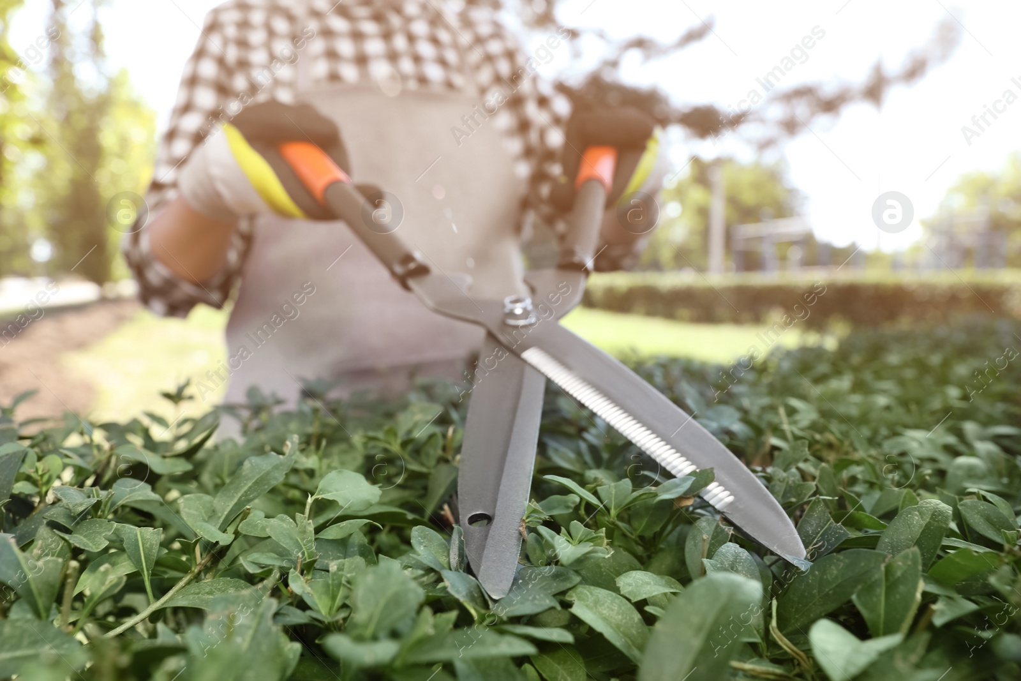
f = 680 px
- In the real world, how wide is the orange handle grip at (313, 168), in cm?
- A gripper closing on the orange handle grip at (313, 168) needs an opening of about 3 cm.
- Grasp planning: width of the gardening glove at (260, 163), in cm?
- The estimated width of the gardening glove at (260, 163) is 9 cm.
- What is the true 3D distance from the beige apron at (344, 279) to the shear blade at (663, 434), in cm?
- Taking depth into account, the beige apron at (344, 279) and the shear blade at (663, 434) are 53 cm apart.
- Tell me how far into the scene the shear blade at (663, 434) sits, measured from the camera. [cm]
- From the viewpoint of this photo, the shear blade at (663, 434) is 40 cm away.
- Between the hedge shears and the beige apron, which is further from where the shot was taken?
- Between the beige apron and the hedge shears, the more distant from the lens is the beige apron.
